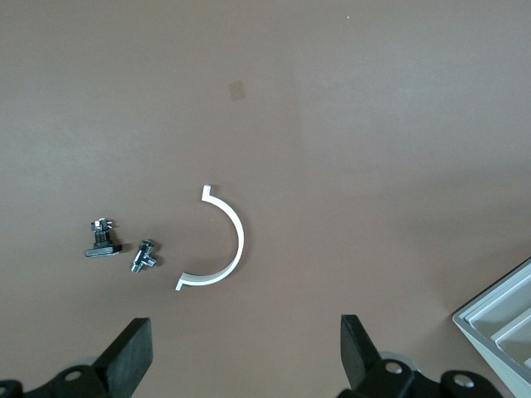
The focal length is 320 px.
**Question:** you're the gripper. is the curved white plastic clip at (x=188, y=279) less than 90cm from your fingertips? Return a boolean.
**Answer:** True

